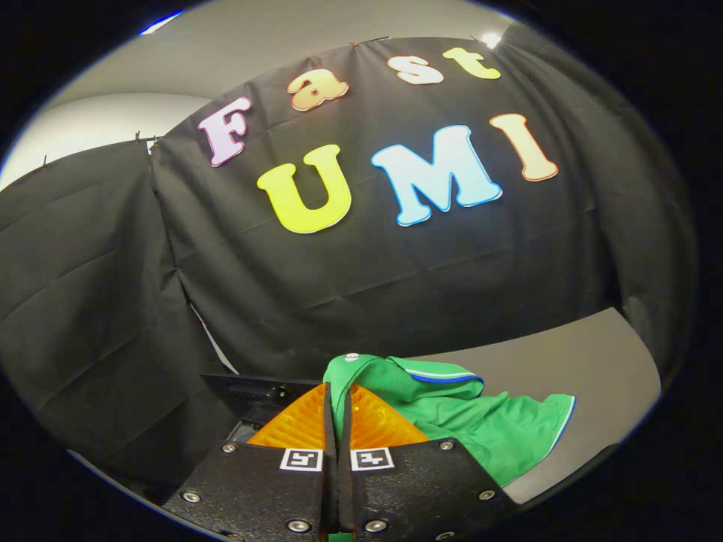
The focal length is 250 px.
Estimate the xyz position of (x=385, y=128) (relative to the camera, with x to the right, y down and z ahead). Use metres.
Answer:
(0.090, -0.554, 0.702)

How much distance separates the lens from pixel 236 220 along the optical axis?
32.62 inches

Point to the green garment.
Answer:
(501, 428)

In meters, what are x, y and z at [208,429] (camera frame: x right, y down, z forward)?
(-0.616, 0.751, 0.662)

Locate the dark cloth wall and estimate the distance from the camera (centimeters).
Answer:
(382, 286), 85.0 centimeters

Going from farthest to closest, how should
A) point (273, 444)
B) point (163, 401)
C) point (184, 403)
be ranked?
point (184, 403)
point (163, 401)
point (273, 444)

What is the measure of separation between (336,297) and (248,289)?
1.107 feet

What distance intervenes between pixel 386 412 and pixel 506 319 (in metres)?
0.89

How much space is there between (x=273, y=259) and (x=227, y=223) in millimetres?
250

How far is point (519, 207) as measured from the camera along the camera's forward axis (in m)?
0.68

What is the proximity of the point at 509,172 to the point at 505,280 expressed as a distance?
16.79 inches

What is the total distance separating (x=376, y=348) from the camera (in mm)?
908

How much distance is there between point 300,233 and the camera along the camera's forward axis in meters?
0.84

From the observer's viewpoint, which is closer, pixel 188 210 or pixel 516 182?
pixel 516 182

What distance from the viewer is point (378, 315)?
0.88 m

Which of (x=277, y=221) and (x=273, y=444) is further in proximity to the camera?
(x=277, y=221)

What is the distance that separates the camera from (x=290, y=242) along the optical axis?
851mm

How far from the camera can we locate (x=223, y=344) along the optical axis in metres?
0.86

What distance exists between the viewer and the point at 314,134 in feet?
2.46
